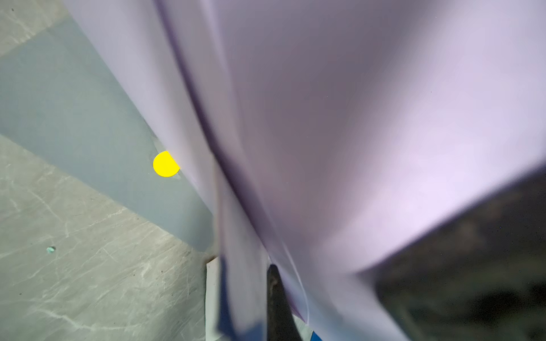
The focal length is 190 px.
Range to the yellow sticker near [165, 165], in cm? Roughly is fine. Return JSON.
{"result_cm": 20}
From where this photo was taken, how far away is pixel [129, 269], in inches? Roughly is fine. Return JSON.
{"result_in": 8}
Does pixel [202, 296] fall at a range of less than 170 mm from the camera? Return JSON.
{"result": false}
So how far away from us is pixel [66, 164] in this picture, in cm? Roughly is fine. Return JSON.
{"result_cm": 15}
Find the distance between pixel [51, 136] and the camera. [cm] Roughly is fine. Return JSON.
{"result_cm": 14}
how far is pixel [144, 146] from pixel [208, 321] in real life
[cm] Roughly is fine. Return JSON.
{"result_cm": 24}
